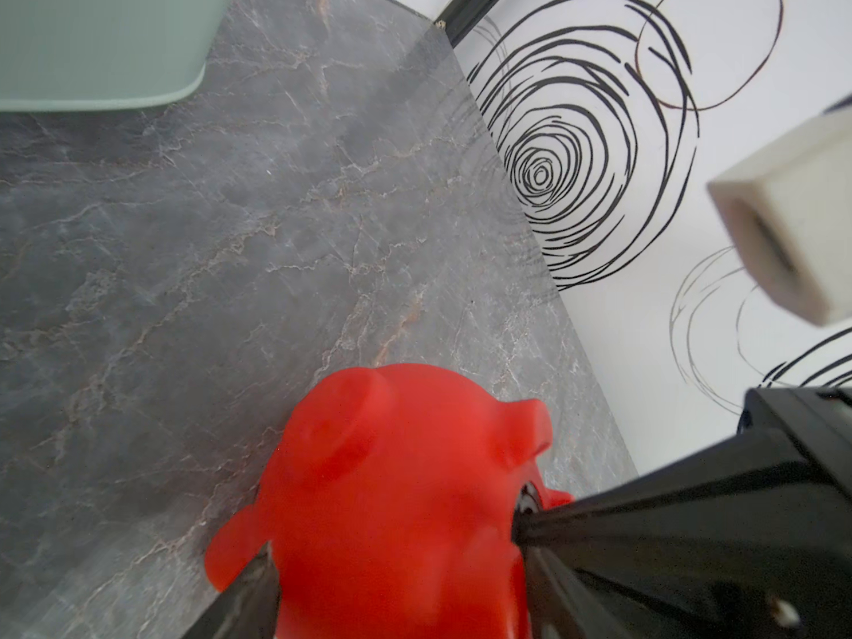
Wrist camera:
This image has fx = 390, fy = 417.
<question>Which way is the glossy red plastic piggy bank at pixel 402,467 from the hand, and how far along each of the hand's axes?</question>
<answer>right: 0.0 centimeters, then up: 1.4 centimeters, then forward: 1.6 centimeters</answer>
